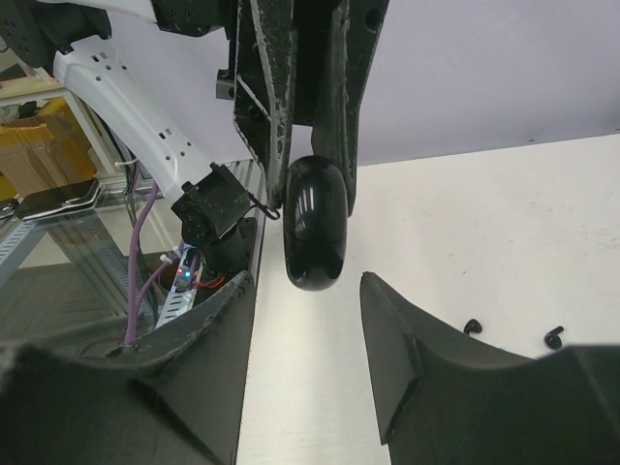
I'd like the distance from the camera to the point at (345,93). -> 14.9 cm
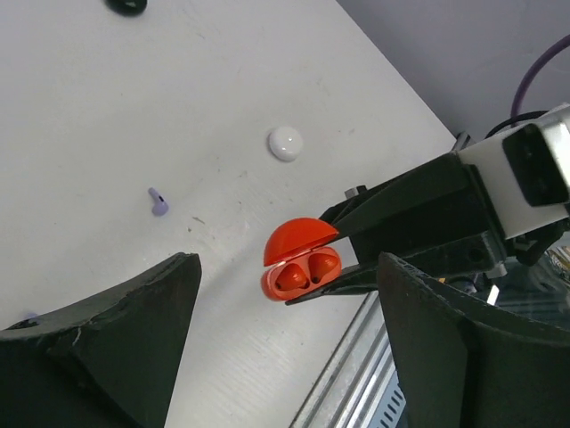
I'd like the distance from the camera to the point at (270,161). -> 47.3 cm
